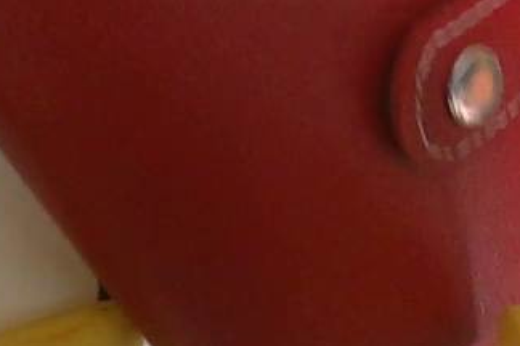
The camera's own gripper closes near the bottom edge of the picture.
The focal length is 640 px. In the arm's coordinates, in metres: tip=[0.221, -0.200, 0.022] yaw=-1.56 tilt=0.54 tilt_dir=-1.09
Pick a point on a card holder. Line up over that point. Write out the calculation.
Card holder: pixel (233, 84)
Spot straight below the gripper: (319, 333)
Error right in the picture ~ -0.016 m
Error up in the picture ~ 0.040 m
Picture right, in the arm's axes = (cos(yaw), sin(yaw)) = (cos(-1.56), sin(-1.56)) = (0.011, -1.000)
Picture up, in the arm's axes = (-sin(yaw), cos(yaw)) = (1.000, 0.011)
Move = error right * picture right + error up * picture up = -0.016 * (0.011, -1.000) + 0.040 * (1.000, 0.011) = (0.040, 0.016) m
Target = tip + move = (0.221, -0.200) + (0.040, 0.016) = (0.261, -0.184) m
Distance to move = sqrt(0.040**2 + 0.016**2) = 0.043 m
Lined up before moving (within 0.02 m)? 0.043 >= 0.02, so no
